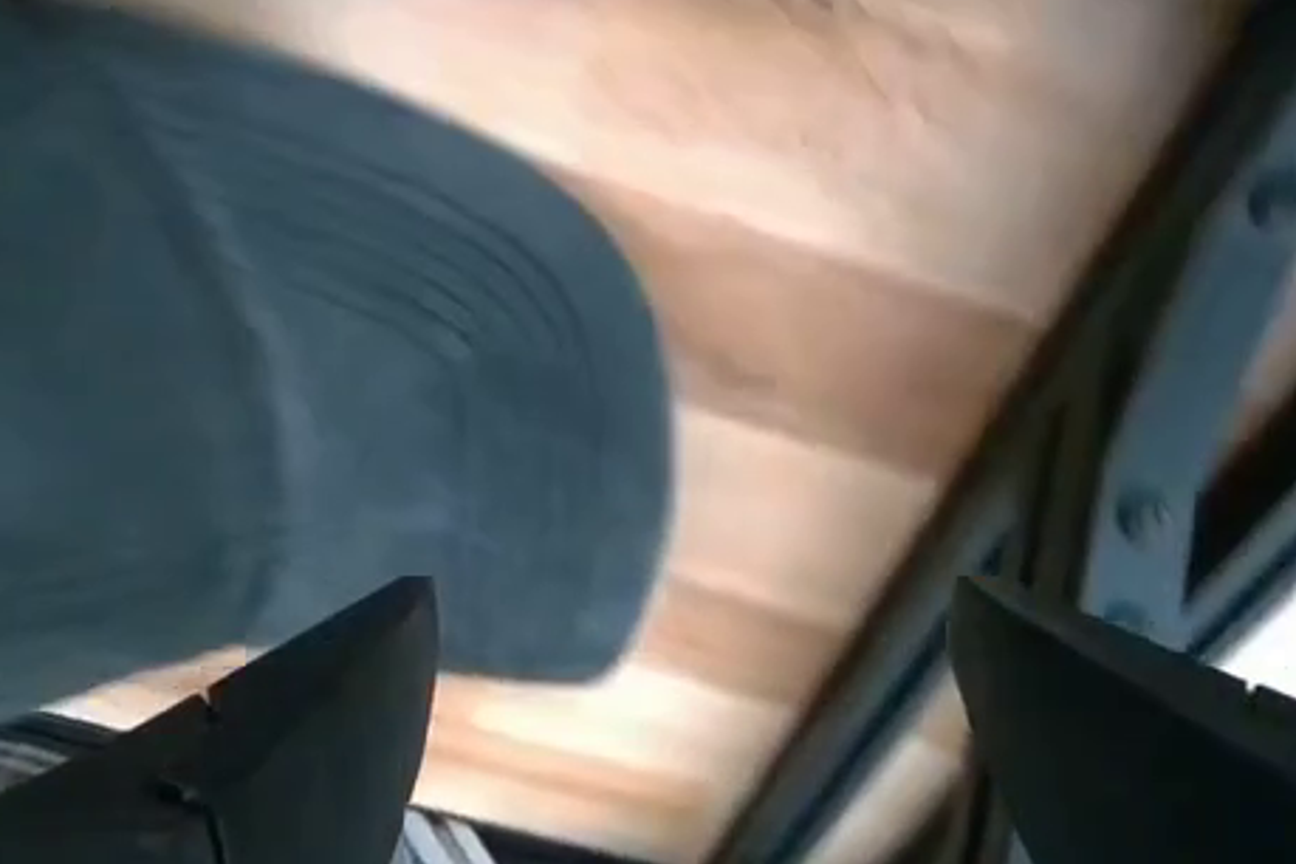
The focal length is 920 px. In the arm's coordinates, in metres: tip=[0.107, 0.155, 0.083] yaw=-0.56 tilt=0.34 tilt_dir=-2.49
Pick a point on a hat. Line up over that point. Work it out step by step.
Hat: at (184, 357)
Spot straight below the gripper: (737, 234)
Gap right in the picture ≈ -0.121 m
Gap up in the picture ≈ -0.027 m
Picture right, in the arm's axes = (cos(yaw), sin(yaw)) = (cos(-0.56), sin(-0.56)) = (0.847, -0.531)
Picture up, in the arm's axes = (-sin(yaw), cos(yaw)) = (0.531, 0.847)
Move = gap right × picture right + gap up × picture up = -0.121 × (0.847, -0.531) + (-0.027) × (0.531, 0.847) = (-0.117, 0.041) m
Target = tip + move = (0.107, 0.155) + (-0.117, 0.041) = (-0.010, 0.196) m
Length of the move = √((-0.117)² + 0.041²) = 0.124 m
Already lined up (within 0.02 m)? 0.124 ≥ 0.02, so no
